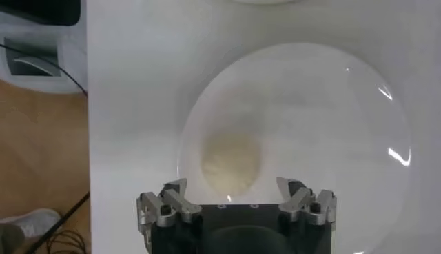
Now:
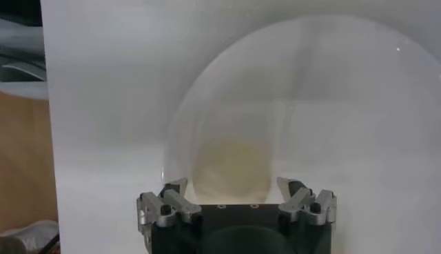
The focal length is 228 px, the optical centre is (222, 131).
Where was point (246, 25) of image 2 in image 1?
[244, 45]
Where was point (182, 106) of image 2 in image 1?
[194, 104]
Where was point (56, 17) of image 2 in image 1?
[99, 32]
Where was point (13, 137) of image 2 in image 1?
[15, 128]
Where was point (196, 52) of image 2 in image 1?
[206, 64]
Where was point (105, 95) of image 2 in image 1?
[134, 94]
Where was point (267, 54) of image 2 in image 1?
[258, 69]
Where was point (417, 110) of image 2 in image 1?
[367, 114]
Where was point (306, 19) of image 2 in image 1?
[288, 44]
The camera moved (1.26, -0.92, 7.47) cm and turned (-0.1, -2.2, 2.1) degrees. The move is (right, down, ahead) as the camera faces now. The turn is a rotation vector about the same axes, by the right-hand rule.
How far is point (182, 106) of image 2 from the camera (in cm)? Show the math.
Match in image 1: (194, 104)
Lens distortion: small
Corrected for the turn = (194, 104) rotated by (0.1, 2.2, -2.1) degrees = (202, 105)
Shift in x = 202 - 182 = 20 px
Pixels from centre = 202 - 222 = -20 px
Depth = (focal length * move right - pixels from centre * move ahead) / shift = (228 * 1.26 - (-20) * 7.47) / 20 = (287.28 - (-149.4)) / 20 = 436.68 / 20 = 21.8 cm
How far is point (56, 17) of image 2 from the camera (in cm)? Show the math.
Match in image 1: (99, 32)
Lens distortion: small
Corrected for the turn = (99, 32) rotated by (0.1, 2.2, -2.1) degrees = (107, 38)
Shift in x = 107 - 56 = 51 px
Pixels from centre = 107 - 222 = -115 px
Depth = (focal length * move right - pixels from centre * move ahead) / shift = (228 * 1.26 - (-115) * 7.47) / 51 = (287.28 - (-859.05)) / 51 = 1146.33 / 51 = 22.5 cm
